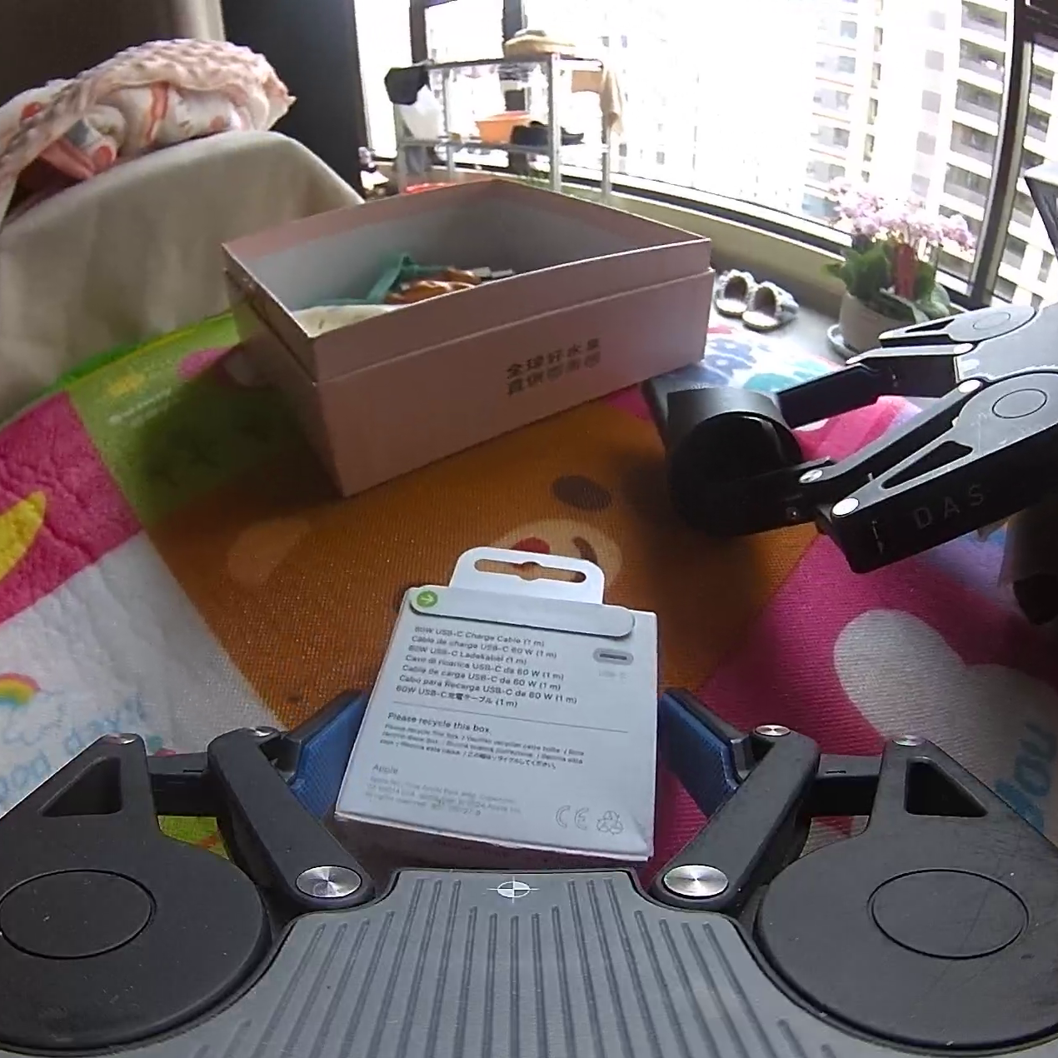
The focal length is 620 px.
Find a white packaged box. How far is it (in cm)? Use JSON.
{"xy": [511, 716], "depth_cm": 12.9}
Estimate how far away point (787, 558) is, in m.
0.204
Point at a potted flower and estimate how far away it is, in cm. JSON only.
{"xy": [885, 272], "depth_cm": 130.9}
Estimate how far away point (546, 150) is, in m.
1.849
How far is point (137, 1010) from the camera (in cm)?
3.6
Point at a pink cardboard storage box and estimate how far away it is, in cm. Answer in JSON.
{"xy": [603, 306], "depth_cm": 25.0}
